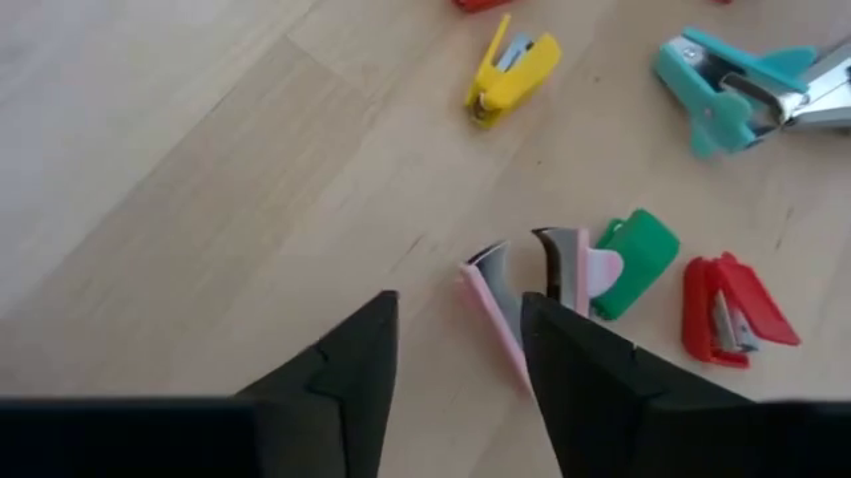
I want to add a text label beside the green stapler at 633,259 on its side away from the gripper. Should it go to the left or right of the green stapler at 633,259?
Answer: right
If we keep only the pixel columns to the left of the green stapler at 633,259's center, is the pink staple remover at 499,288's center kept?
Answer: yes
